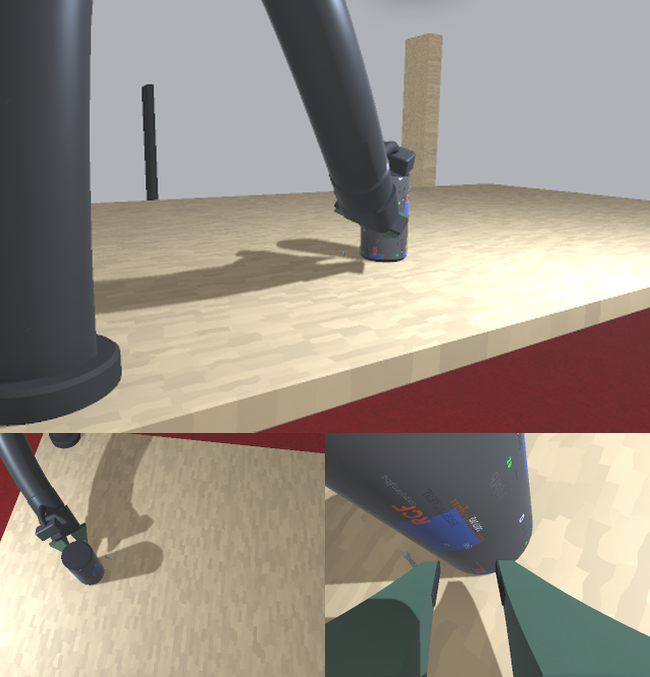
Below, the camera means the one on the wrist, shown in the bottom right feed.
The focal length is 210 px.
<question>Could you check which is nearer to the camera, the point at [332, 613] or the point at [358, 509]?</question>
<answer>the point at [332, 613]</answer>
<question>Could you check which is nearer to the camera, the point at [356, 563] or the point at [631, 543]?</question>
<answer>the point at [631, 543]</answer>
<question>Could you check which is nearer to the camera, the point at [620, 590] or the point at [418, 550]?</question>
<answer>the point at [620, 590]</answer>
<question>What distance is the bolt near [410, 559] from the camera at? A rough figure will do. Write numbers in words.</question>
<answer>fifteen centimetres</answer>
